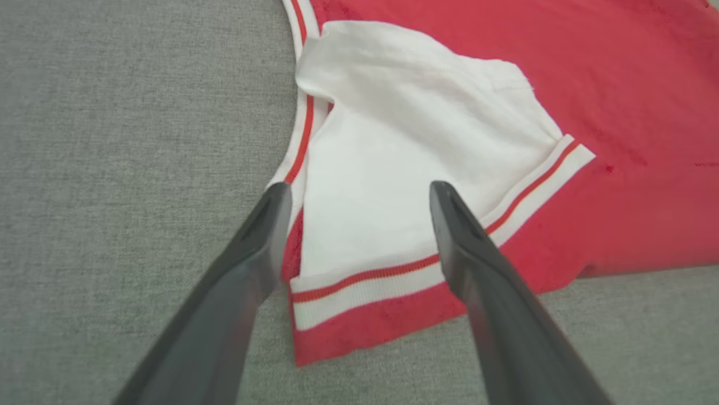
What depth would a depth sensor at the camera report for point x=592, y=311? 169 millimeters.
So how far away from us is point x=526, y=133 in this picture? 172 millimeters.
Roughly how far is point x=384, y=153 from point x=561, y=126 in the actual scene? 111 millimeters.
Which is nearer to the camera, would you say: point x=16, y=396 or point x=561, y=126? Point x=16, y=396.
